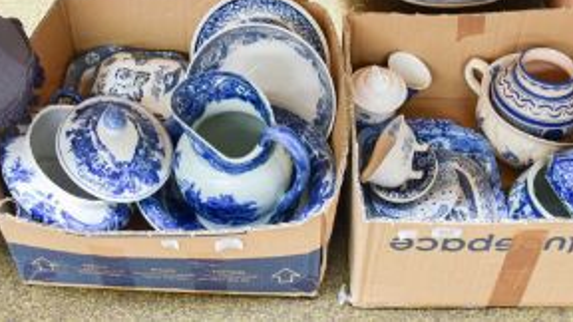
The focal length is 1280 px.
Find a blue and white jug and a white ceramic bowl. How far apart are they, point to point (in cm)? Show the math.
Blue and white jug: at (235, 154), depth ~ 191.5 cm
White ceramic bowl: at (530, 144), depth ~ 202.4 cm
Gap across the image ~ 46.5 cm
Depth gap = 202.4 - 191.5 = 10.9 cm
Straight-line distance = sqrt(gap across the image**2 + depth gap**2) = sqrt(46.5**2 + 10.9**2) = 47.8 cm
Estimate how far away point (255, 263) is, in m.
1.876
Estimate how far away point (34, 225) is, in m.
1.835
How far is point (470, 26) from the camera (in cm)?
210.6
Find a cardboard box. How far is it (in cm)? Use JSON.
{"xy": [144, 245], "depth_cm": 184.7}
